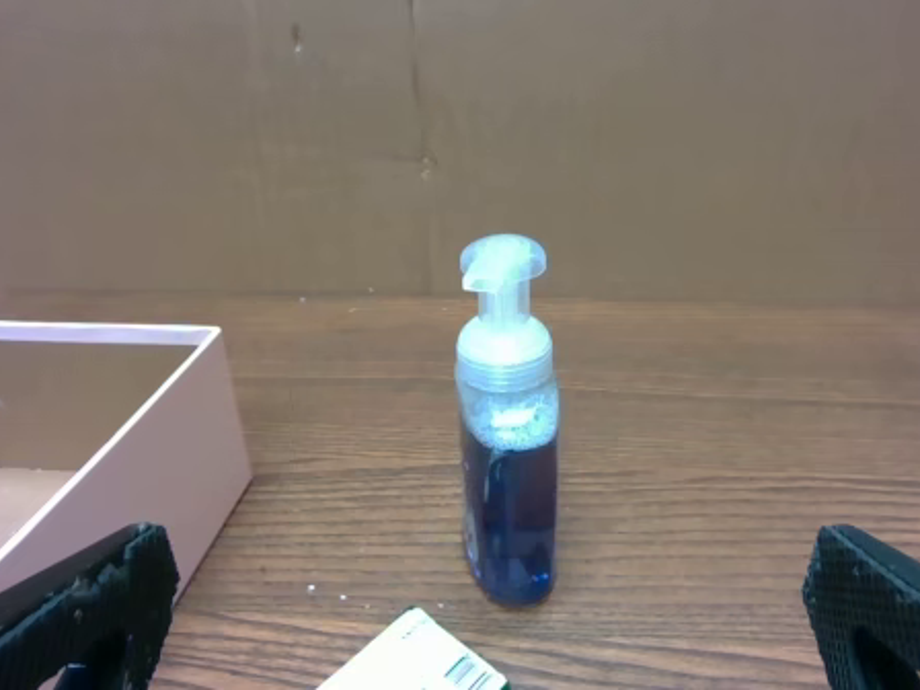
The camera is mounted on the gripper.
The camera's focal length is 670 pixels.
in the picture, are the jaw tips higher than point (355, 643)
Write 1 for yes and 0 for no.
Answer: 1
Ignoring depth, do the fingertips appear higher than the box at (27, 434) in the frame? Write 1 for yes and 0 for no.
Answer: 0
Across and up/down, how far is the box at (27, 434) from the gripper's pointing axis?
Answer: 280 millimeters left, 163 millimeters down
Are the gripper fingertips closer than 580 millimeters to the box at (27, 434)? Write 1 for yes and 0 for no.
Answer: 1
